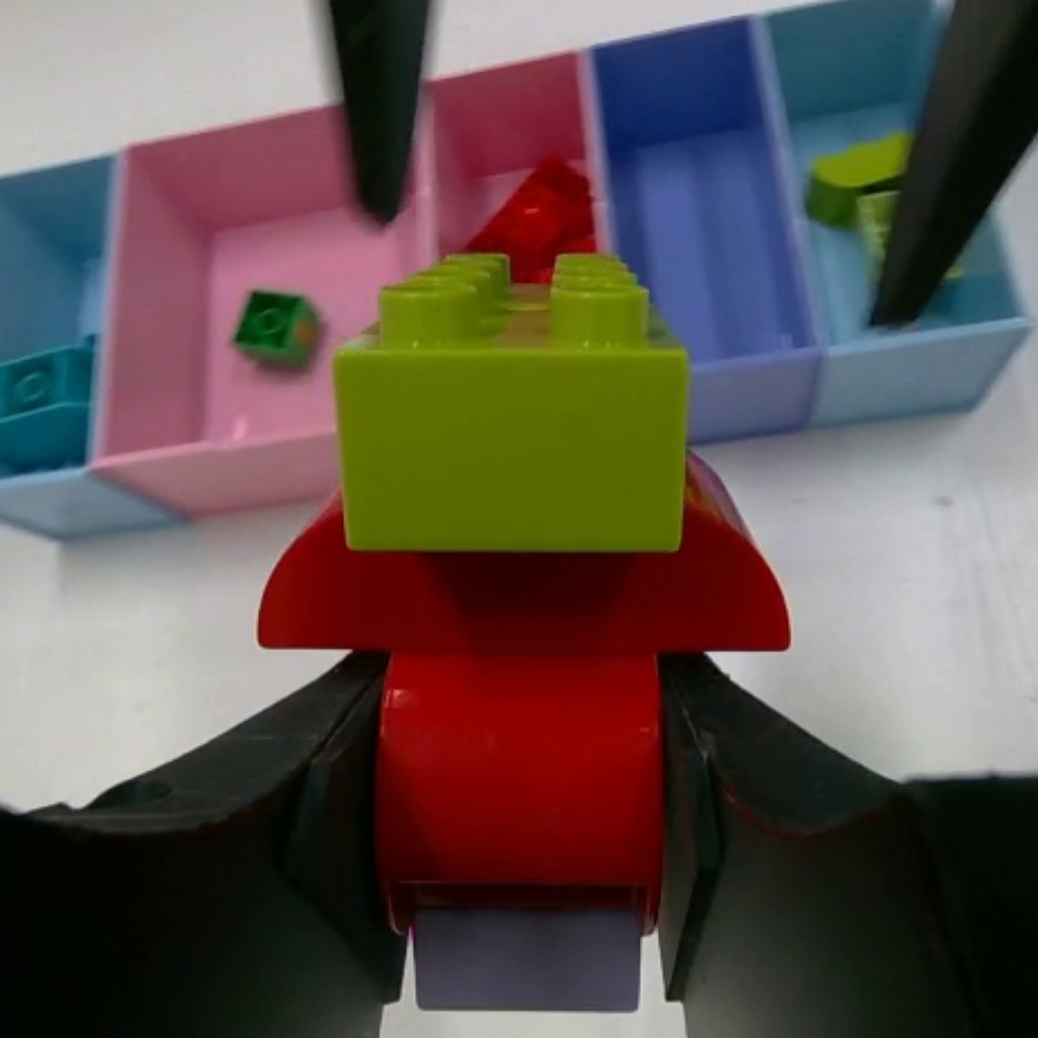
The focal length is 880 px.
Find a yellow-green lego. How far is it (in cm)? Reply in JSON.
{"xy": [513, 421], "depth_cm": 7.7}
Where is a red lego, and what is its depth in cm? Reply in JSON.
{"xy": [517, 758], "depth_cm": 10.1}
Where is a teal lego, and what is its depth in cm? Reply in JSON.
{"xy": [39, 392], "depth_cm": 39.6}
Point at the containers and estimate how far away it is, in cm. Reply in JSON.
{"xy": [178, 228], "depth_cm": 44.5}
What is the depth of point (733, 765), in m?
0.081
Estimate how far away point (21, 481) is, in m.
0.367
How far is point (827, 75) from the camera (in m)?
0.407
